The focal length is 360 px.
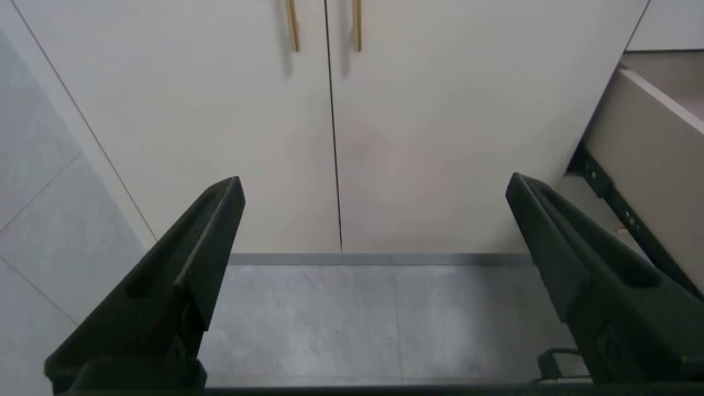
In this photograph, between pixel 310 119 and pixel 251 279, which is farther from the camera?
pixel 251 279

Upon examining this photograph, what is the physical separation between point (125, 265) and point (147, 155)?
25.5 cm

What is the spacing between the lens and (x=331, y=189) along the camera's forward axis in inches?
26.26

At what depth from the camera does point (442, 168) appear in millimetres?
630

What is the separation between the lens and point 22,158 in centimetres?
50.7

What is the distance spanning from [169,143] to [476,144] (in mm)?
519

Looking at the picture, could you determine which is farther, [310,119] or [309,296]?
[309,296]

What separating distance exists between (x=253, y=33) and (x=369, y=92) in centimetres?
18.0

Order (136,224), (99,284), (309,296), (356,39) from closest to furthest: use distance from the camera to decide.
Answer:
(356,39), (99,284), (136,224), (309,296)

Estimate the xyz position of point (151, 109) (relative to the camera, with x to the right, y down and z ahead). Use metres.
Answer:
(-0.319, -0.151, 0.556)

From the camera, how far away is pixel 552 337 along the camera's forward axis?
0.76 metres

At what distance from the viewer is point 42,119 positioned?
0.53 m

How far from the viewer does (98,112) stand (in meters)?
0.56

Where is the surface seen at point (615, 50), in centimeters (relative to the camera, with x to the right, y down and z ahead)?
(36.4, -21.5, 48.4)

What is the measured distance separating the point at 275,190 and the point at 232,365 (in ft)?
1.24

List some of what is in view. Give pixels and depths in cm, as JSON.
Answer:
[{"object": "cabinet doors", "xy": [325, 110], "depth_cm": 55.5}]

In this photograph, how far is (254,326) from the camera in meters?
0.79

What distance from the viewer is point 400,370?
0.72 metres
